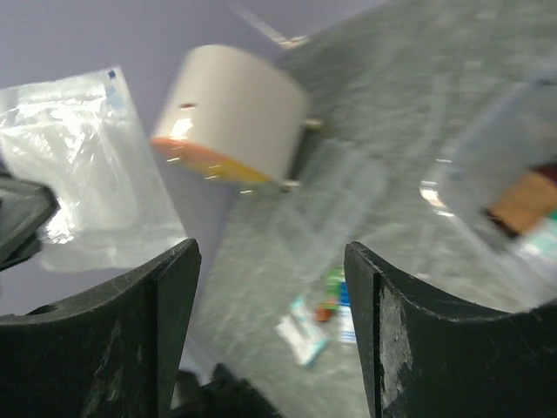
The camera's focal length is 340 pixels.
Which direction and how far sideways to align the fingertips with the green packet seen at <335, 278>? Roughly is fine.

7 cm to the right.

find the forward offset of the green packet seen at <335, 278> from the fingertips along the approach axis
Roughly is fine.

About 15 cm.

